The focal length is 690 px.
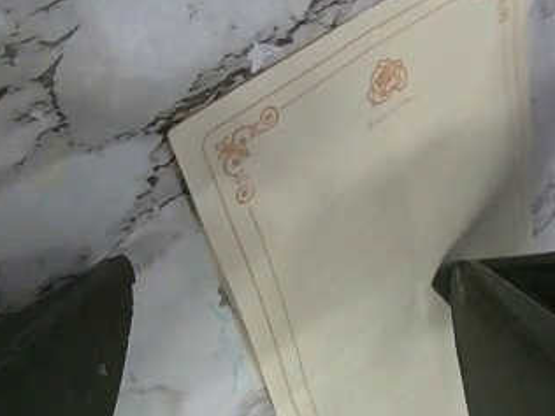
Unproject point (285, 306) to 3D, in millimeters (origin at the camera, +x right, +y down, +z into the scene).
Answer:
(3, 30, 209)

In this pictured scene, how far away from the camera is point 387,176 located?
0.221 metres

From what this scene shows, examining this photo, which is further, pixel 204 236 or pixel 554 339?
pixel 204 236

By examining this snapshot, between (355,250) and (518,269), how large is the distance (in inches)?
2.26

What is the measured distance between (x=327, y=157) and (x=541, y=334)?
0.110 metres

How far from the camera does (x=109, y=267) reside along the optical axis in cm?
14.2

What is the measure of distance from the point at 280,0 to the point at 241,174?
0.045m

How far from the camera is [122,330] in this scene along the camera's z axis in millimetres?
143

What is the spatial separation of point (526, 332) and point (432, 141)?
0.140 metres

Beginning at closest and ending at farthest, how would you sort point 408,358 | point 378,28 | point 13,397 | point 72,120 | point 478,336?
point 13,397
point 478,336
point 72,120
point 378,28
point 408,358

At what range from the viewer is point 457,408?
30.6 centimetres

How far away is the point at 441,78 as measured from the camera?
22.4 cm

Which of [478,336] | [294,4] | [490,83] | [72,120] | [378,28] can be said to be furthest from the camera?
[490,83]

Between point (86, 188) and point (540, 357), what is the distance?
104 mm

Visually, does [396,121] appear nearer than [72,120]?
No

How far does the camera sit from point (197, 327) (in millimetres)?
189

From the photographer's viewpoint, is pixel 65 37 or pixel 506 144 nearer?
pixel 65 37

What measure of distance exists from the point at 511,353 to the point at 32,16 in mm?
107

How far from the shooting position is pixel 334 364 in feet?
0.772

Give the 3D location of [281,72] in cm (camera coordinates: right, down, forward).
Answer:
(0.1, -3.5, 17.9)

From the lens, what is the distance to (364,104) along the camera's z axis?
20.3 cm

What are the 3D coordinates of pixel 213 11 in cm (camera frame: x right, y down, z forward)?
(-1.5, -4.6, 16.0)

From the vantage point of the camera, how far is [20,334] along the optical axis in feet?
0.334
